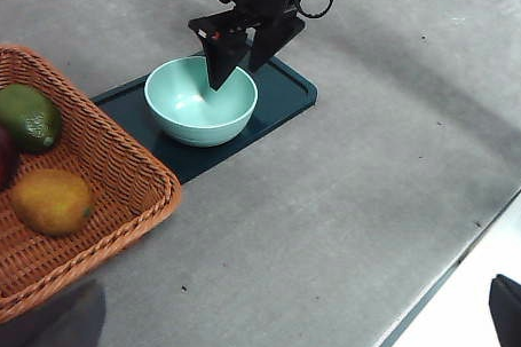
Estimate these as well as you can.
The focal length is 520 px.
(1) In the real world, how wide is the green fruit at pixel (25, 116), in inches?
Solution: Just about 1.9 in.
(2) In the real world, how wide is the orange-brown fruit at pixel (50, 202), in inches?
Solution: Just about 2.7 in.
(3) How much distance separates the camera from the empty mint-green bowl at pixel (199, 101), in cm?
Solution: About 62.3 cm from the camera.
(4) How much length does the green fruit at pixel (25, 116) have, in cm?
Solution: Estimated 7.3 cm.
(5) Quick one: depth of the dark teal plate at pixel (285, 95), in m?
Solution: About 0.666 m from the camera.
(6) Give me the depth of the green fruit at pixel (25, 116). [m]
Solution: Approximately 0.500 m.
